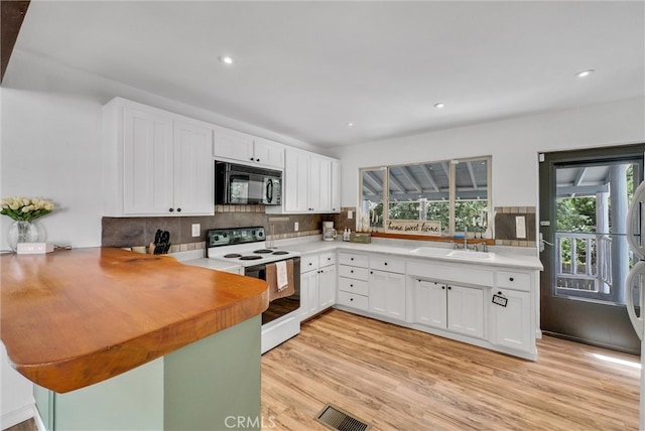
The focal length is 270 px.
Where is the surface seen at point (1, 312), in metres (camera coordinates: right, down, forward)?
(-0.83, 0.25, 0.70)

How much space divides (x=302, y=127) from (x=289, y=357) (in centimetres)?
262

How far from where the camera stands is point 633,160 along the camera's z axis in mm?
2654

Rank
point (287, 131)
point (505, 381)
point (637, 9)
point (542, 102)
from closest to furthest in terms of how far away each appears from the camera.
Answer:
point (637, 9) < point (505, 381) < point (542, 102) < point (287, 131)

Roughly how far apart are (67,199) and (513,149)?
14.1 feet

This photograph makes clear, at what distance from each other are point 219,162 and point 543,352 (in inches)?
146

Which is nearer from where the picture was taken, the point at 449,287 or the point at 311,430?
the point at 311,430

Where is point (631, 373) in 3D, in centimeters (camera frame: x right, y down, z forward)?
(263, 134, 229)

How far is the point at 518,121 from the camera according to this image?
307cm

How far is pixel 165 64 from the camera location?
6.47 ft

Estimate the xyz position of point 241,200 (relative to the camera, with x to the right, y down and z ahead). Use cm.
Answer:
(-86, -16, 286)

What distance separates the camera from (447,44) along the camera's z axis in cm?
174

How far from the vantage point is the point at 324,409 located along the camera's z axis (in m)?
1.88

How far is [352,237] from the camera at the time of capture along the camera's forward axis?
4.15 metres

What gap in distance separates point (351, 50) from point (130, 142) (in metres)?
1.77

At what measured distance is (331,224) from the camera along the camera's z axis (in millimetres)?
4387

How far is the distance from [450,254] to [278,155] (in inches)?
92.9

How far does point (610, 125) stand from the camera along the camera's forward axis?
2.66 metres

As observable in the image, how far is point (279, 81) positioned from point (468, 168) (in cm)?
259

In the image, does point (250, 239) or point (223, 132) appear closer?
point (223, 132)

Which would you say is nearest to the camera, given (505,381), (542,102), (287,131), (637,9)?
(637,9)

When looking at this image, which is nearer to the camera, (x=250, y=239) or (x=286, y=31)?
(x=286, y=31)

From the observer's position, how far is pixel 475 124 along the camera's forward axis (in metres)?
3.29
